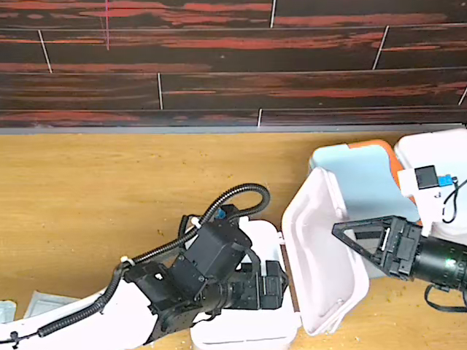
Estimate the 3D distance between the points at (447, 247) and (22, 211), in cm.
79.8
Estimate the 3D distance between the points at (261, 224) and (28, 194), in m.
0.513
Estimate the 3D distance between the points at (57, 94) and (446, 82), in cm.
85.4
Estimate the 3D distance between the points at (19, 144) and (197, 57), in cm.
45.4
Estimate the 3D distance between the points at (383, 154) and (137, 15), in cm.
52.3
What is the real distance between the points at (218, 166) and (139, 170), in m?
0.174
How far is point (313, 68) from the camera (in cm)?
111.1
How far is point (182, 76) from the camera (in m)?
1.127
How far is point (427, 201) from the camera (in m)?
0.672
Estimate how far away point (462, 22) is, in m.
1.028
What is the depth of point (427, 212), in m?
0.673
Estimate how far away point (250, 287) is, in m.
0.730
